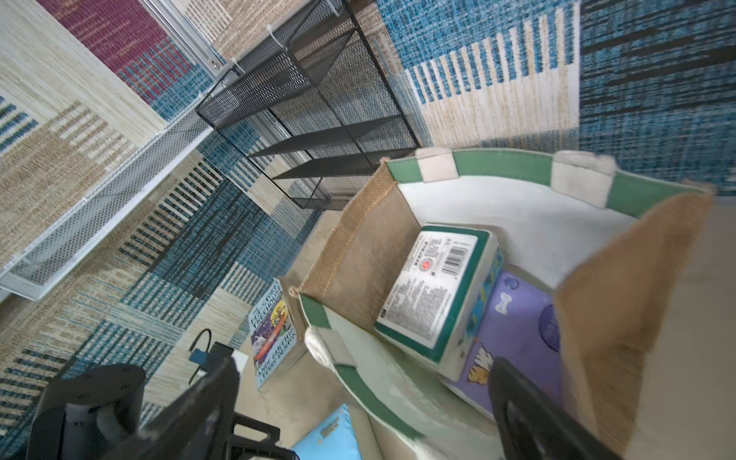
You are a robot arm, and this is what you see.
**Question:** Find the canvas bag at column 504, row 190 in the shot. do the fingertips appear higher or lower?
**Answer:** lower

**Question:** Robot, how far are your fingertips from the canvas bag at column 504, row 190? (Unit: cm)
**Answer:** 21.3cm

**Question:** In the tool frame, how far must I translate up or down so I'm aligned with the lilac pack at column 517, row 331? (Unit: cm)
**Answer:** down by 12.4cm

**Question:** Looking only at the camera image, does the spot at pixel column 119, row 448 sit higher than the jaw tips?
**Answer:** no

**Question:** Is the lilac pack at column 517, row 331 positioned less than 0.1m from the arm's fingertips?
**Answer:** no

